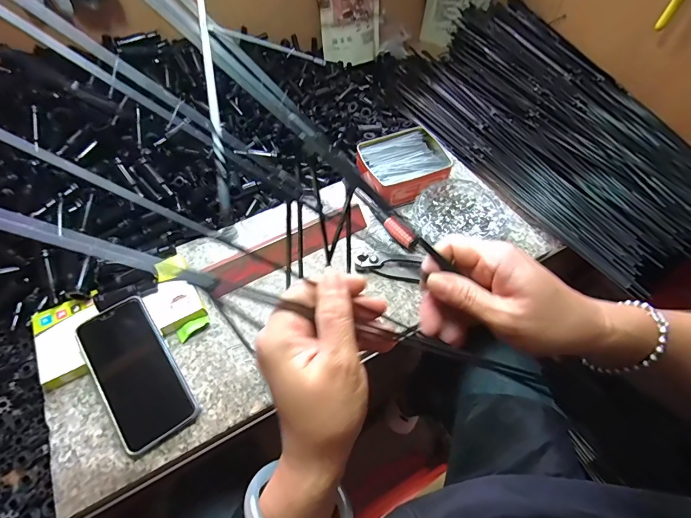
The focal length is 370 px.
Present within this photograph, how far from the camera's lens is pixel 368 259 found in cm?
48.7

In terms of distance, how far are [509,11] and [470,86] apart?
0.200 m

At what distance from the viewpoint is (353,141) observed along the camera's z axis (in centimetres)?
59.2

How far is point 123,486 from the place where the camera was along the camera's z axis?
0.357m

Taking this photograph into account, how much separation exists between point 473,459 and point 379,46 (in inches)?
31.52

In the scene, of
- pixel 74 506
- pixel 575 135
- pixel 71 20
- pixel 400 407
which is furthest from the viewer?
pixel 400 407

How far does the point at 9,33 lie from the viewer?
1.717ft

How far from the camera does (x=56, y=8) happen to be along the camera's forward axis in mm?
514

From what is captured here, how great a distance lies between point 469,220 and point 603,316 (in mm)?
304

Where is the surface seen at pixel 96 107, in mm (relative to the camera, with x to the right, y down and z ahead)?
(-355, -217, 522)

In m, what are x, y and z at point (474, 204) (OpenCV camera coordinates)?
(0.191, -0.081, 0.541)

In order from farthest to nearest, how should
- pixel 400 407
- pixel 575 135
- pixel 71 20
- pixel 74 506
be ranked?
pixel 400 407 → pixel 575 135 → pixel 71 20 → pixel 74 506

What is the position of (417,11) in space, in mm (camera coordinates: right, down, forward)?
(165, -567, 836)

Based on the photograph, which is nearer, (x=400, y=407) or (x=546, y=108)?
(x=546, y=108)

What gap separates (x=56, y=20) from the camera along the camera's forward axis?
52.0 cm

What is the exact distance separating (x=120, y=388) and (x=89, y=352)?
56 millimetres

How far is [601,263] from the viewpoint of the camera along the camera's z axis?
50.5 cm

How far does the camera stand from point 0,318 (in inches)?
17.57

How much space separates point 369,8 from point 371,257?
0.548 metres

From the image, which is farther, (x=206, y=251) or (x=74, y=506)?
(x=206, y=251)

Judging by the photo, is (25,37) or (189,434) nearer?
(189,434)

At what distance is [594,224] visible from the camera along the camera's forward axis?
1.775ft

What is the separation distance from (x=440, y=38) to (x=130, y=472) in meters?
0.988
